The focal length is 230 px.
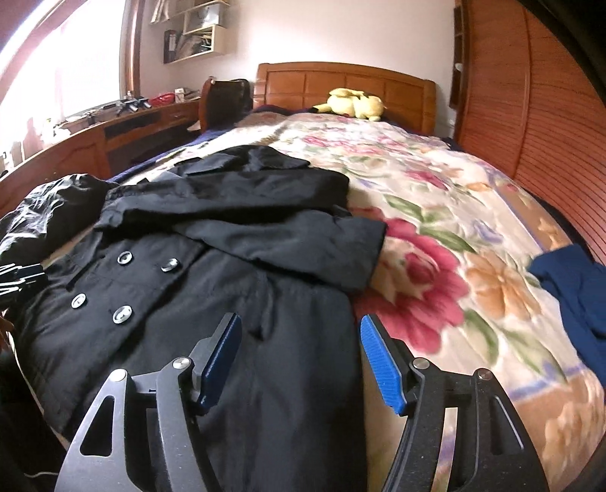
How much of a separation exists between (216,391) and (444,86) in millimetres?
2070

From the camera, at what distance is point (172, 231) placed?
0.973ft

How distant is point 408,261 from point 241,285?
0.197m

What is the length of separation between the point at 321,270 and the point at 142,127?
154.5 cm

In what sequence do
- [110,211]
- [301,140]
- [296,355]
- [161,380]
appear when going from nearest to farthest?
[161,380]
[296,355]
[110,211]
[301,140]

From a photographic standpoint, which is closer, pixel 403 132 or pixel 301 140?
pixel 301 140

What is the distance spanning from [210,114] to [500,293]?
1438mm

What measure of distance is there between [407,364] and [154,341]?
0.179 meters

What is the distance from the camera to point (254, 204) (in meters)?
0.301

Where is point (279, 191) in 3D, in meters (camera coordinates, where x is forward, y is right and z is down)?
(0.332, -0.030, -0.097)

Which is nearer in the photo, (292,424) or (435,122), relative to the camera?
(292,424)

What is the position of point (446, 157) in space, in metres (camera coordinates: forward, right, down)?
(0.703, 0.555, -0.383)

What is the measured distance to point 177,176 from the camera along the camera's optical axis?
1.404 ft

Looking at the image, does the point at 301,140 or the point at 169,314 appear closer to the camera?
the point at 169,314

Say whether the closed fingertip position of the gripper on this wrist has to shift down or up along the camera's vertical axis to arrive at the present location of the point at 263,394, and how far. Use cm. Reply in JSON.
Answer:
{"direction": "down", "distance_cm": 5.2}

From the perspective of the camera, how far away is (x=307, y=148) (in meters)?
0.724

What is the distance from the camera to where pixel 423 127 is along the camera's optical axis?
1.322 meters

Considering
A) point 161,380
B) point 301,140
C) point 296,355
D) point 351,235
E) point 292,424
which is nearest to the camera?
point 161,380

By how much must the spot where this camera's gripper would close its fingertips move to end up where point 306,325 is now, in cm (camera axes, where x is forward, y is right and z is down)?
(4.8, 0.4, 1.6)

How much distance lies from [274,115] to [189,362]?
157.2cm

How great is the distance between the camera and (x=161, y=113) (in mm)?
1149

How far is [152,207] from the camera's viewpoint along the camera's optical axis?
30.0cm

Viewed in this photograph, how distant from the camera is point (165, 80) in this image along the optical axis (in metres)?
1.343

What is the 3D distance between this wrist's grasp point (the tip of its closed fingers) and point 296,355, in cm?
4.2

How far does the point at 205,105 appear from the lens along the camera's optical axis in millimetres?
999

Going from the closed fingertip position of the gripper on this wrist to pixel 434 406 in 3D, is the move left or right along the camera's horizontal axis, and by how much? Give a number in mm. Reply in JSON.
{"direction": "right", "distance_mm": 37}

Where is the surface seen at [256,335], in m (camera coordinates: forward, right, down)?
(0.172, -0.034, 0.060)
